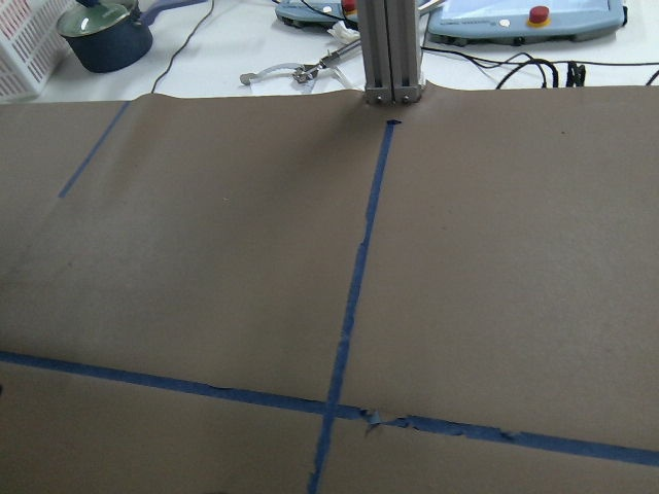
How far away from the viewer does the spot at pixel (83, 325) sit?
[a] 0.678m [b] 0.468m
b
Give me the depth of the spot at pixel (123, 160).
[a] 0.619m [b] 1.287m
a
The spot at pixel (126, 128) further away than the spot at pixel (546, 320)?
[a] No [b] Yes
b
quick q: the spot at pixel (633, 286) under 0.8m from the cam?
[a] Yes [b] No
a
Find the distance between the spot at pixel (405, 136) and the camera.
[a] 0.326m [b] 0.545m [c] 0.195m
b
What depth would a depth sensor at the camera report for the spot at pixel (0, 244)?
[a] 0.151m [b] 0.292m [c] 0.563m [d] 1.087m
c
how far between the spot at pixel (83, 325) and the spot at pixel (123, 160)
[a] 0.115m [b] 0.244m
b
